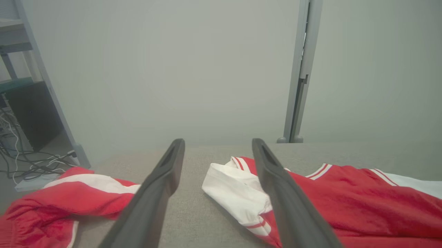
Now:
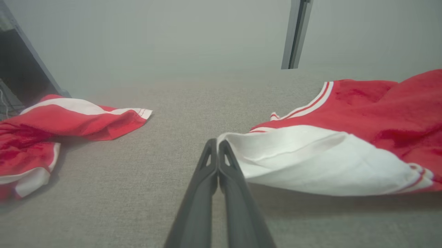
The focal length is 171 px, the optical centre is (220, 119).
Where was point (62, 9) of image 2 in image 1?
[93, 77]
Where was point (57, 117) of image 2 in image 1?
[81, 196]
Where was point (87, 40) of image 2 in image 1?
[109, 103]
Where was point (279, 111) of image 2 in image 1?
hidden
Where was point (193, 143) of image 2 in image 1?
[207, 233]
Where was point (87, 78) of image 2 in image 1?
[101, 135]
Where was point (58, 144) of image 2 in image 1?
[76, 223]
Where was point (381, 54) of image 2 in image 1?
[376, 125]
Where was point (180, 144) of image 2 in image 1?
[194, 233]
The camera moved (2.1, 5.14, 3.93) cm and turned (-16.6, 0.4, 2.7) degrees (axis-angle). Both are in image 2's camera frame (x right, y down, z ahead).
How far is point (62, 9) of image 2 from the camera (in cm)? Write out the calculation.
In image 1: (93, 77)
Lens distortion: too large to triangulate
Estimated depth ≈ 53.7 cm
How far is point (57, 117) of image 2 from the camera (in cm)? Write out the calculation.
In image 1: (81, 196)
Lens distortion: too large to triangulate
Estimated depth ≈ 22.1 cm
